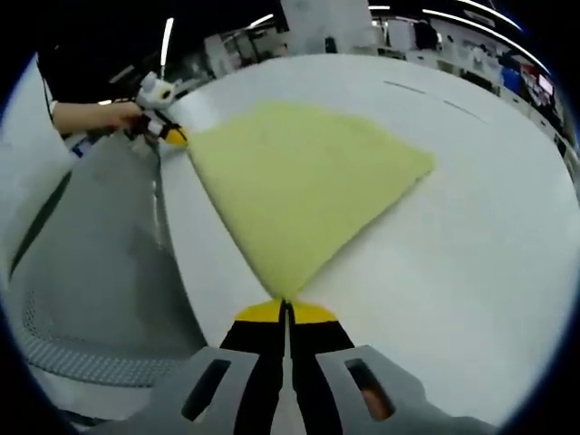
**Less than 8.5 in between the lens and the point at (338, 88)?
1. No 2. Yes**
1. No

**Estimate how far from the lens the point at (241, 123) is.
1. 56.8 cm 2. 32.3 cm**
2. 32.3 cm

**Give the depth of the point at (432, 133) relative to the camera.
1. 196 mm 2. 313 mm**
1. 196 mm

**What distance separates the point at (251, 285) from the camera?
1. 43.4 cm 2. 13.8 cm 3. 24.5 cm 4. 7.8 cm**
2. 13.8 cm

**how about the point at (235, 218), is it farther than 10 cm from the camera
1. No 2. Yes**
2. Yes

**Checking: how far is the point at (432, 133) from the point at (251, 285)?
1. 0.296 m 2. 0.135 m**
1. 0.296 m

